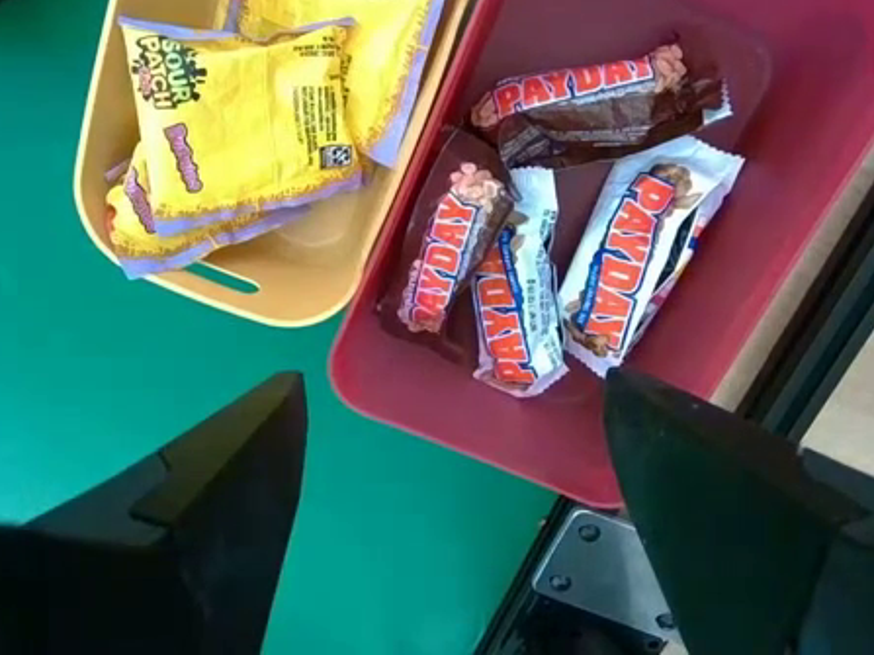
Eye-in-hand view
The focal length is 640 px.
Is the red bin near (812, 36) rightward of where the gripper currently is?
Yes.

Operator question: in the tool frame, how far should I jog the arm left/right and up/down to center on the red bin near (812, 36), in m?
0.134 meters to the right, then 0.065 meters up.

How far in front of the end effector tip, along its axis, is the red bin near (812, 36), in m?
0.138 meters.

